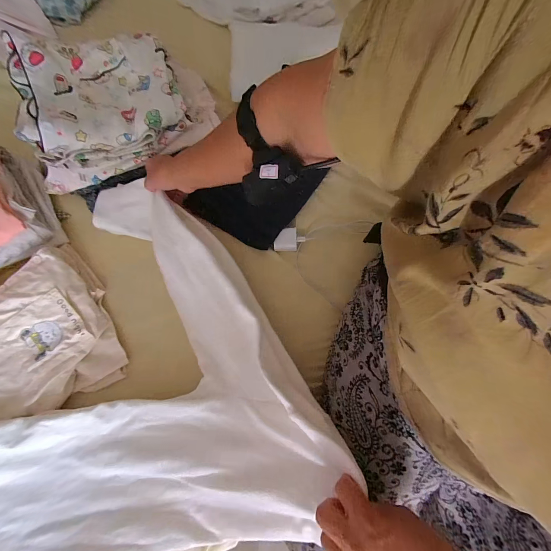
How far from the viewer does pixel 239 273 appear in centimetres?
46.5

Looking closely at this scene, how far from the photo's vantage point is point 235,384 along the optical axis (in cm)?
40.0

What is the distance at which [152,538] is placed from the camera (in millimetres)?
387

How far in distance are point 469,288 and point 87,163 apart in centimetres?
59.6

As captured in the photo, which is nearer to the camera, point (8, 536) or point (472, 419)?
point (472, 419)

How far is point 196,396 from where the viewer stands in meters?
0.41

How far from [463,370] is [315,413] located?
0.21 m

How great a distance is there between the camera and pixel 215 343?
0.43 metres

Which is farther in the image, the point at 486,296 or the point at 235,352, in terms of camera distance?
the point at 235,352

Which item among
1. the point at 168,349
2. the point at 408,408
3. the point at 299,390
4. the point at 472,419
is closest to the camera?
the point at 472,419

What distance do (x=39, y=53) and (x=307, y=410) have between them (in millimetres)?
716

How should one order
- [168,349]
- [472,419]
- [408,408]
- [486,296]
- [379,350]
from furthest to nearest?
[168,349] → [379,350] → [408,408] → [472,419] → [486,296]

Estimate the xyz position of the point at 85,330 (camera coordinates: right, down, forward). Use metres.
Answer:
(-0.312, 0.091, 0.456)

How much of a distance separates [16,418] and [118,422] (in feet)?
0.54

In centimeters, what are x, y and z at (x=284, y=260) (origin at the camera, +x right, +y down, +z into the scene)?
(1.6, -2.9, 52.9)

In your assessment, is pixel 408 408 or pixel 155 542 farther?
pixel 155 542

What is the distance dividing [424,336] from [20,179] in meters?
0.72

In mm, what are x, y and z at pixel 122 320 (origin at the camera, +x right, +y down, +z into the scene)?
(-274, 81, 496)

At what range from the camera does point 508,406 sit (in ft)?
0.56

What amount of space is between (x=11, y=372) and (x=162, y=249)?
307 mm

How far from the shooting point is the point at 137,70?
50.7 centimetres

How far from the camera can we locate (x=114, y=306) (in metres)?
0.50

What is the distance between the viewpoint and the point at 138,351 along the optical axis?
19.00 inches
